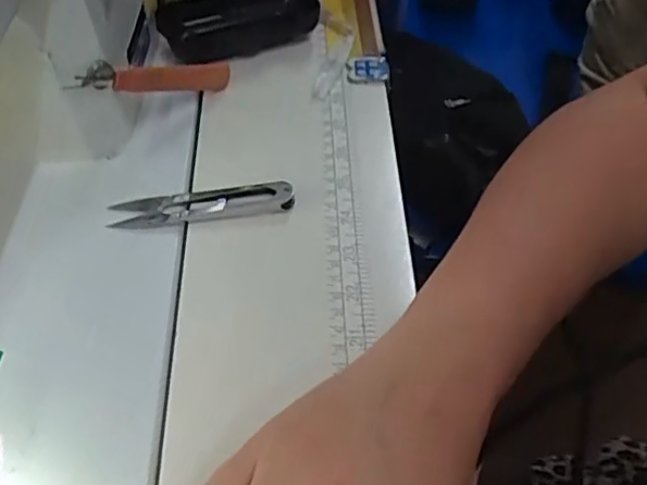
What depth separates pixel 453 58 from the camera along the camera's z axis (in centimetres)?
59.8

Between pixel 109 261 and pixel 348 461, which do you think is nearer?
pixel 348 461

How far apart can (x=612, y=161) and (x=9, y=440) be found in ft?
1.04

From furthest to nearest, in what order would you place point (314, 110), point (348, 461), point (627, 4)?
point (627, 4) > point (314, 110) > point (348, 461)

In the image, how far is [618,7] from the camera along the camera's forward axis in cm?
56.1

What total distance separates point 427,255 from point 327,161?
0.19 meters

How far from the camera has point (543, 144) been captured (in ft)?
1.16

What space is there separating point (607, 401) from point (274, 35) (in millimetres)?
532

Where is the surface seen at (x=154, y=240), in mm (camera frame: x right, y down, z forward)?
(-92, -1, 352)

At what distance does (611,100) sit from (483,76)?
272 millimetres

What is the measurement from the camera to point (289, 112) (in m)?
0.42

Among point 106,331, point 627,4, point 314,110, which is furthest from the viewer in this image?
point 627,4

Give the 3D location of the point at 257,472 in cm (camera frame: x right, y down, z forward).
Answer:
(-2.4, 8.2, 23.0)

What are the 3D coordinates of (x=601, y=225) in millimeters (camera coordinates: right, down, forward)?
(139, -8, 327)

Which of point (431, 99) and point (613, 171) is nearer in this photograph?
point (613, 171)

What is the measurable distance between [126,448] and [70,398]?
3.9 cm

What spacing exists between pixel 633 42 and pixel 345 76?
27.1cm

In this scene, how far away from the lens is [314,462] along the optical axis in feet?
0.72

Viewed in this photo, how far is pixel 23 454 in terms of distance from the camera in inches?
10.89

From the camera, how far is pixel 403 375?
0.805 ft

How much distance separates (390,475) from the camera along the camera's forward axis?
218 mm

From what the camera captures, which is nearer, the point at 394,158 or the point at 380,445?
the point at 380,445

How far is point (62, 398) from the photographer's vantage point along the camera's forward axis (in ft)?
0.96
